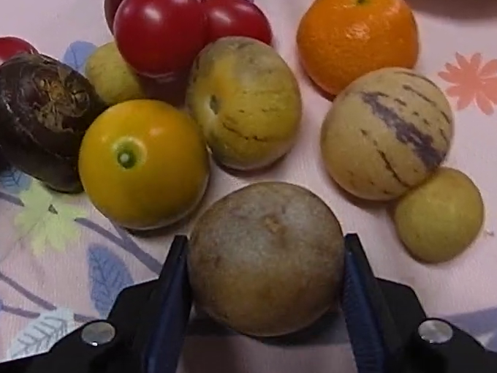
### Would the larger dark fruit at (42, 118) be cut away before the middle if you cropped the photo bit by bit from its right side?
no

### Would the larger dark fruit at (42, 118) be cut away before the middle if you cropped the photo bit by bit from its left side?
yes

### Starting above the yellow tomato at (144, 161), does the gripper need to move left in the image to reach the round tan-brown fruit at (266, 260)?
no

### If the round tan-brown fruit at (266, 260) were knocked directly away from the yellow tomato at (144, 161), would it slide toward the left or right edge of the picture?
right

